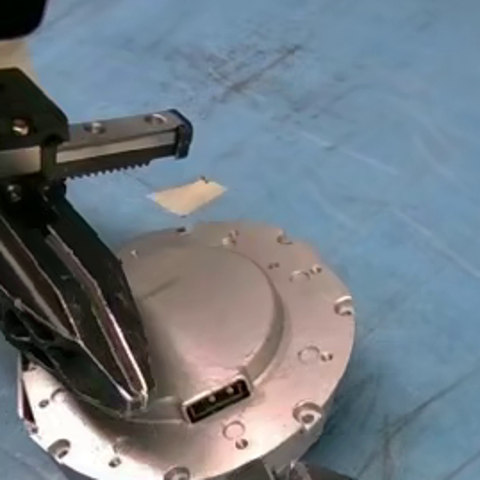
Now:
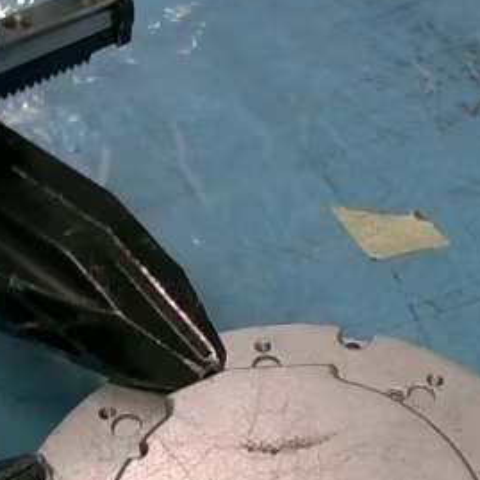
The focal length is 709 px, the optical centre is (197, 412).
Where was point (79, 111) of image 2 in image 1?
out of view
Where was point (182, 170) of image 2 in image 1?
hidden
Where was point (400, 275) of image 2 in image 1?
[202, 220]
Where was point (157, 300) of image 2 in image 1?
moved
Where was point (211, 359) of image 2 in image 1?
moved
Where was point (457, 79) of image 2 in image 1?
[206, 82]
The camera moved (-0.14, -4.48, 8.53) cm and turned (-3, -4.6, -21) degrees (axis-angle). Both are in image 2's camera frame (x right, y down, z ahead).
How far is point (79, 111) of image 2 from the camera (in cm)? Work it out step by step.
Match in image 1: out of view, so can't triangulate
Depth by eye ≈ 26.3 cm
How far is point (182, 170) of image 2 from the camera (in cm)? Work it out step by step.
Match in image 1: hidden, so can't triangulate
Depth by eye ≈ 23.4 cm
